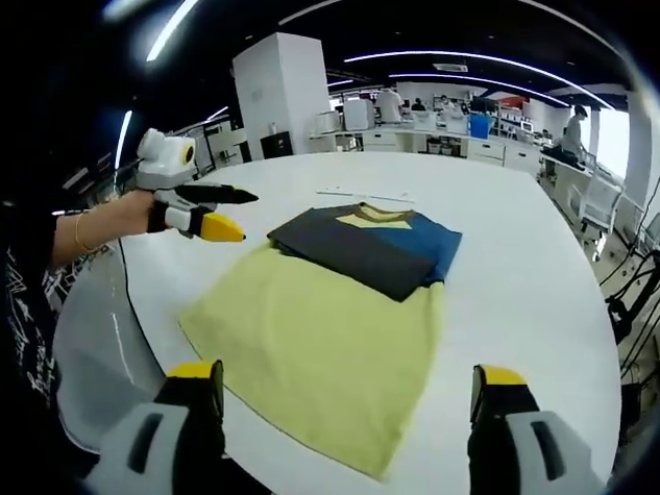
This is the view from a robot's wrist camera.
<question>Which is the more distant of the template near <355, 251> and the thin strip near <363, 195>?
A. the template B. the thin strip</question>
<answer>B</answer>
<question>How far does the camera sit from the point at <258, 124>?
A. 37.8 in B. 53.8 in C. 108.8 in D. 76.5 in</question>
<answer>C</answer>
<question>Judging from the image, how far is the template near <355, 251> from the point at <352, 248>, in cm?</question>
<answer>0.9 cm</answer>
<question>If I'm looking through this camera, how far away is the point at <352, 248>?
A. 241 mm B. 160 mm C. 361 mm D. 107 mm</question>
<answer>C</answer>
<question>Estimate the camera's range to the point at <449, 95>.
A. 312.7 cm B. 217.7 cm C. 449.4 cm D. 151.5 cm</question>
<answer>C</answer>
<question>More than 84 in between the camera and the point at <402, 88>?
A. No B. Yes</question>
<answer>B</answer>
